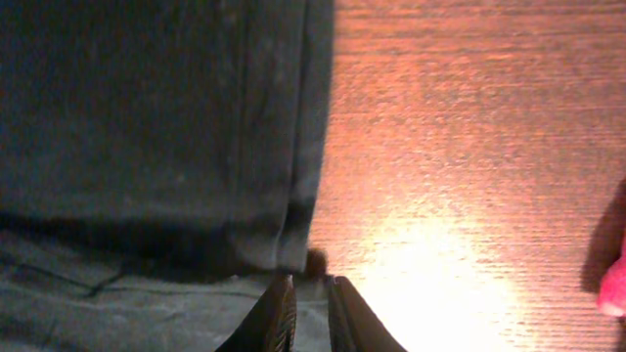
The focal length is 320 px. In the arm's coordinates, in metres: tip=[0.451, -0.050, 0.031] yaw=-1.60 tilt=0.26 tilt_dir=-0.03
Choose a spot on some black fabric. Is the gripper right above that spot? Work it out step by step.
Black fabric: at (163, 97)
Spot straight below the gripper: (310, 244)
Offset right in the picture ~ -0.057 m
Offset up in the picture ~ 0.059 m
Picture right, in the arm's axes = (cos(yaw), sin(yaw)) = (cos(-1.60), sin(-1.60)) = (-0.029, -1.000)
Picture up, in the arm's axes = (-sin(yaw), cos(yaw)) = (1.000, -0.029)
Move = offset right * picture right + offset up * picture up = -0.057 * (-0.029, -1.000) + 0.059 * (1.000, -0.029) = (0.061, 0.055) m
Goal = tip + move = (0.451, -0.050) + (0.061, 0.055) = (0.512, 0.005) m
Distance to move = sqrt(0.061**2 + 0.055**2) = 0.082 m
Lined up (within 0.02 m)? 0.082 >= 0.02, so no
